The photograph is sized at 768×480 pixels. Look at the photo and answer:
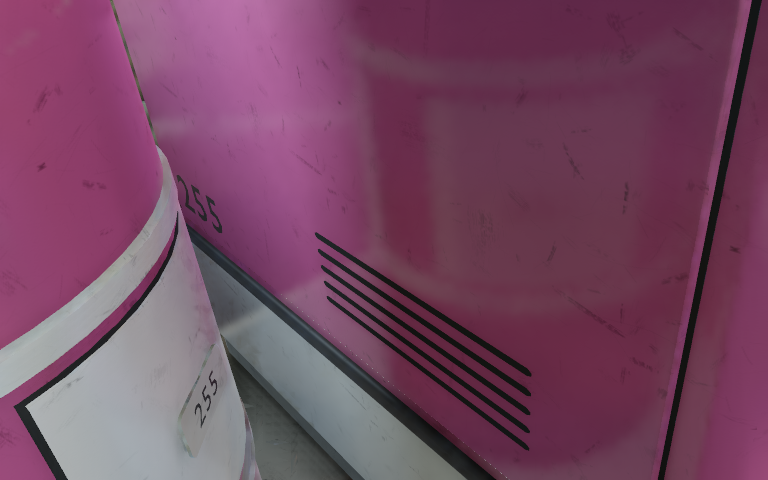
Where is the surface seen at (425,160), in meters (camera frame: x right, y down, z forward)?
(0.016, -0.031, 0.254)

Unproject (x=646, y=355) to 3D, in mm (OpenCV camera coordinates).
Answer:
(82, 36, 206)

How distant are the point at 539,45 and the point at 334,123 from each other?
12.6cm

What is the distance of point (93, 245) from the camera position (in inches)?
7.83

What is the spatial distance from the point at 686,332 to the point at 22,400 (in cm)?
19.1

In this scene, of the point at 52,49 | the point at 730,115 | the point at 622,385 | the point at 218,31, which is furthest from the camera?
the point at 218,31

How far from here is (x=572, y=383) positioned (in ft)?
0.791

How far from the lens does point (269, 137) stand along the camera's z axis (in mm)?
356

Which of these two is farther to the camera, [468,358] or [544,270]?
[468,358]

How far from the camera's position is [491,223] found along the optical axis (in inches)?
9.40

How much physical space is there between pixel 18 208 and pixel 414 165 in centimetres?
14.1

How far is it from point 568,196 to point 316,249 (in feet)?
0.627

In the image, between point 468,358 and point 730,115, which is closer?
point 730,115

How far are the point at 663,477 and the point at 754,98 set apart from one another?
0.138 meters

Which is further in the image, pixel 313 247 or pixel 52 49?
pixel 313 247

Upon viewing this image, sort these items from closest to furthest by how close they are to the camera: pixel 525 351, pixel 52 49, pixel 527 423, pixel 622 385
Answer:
pixel 52 49
pixel 622 385
pixel 525 351
pixel 527 423

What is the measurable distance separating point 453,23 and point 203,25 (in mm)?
199

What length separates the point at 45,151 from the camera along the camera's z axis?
0.179 meters

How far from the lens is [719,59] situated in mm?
150

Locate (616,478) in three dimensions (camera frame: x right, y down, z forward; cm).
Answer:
(8.6, 8.8, 24.4)

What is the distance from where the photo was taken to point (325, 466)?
0.532m

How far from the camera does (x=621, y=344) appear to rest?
21.3 cm

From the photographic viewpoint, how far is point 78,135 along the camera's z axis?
0.624 feet
